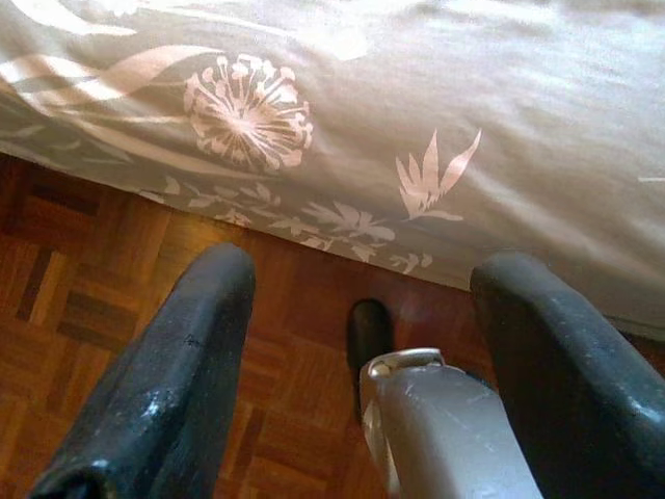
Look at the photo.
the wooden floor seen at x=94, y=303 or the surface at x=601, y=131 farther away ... the wooden floor seen at x=94, y=303
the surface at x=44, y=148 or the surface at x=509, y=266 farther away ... the surface at x=44, y=148
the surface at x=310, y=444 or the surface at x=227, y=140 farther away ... the surface at x=310, y=444
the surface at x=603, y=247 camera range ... 258 mm
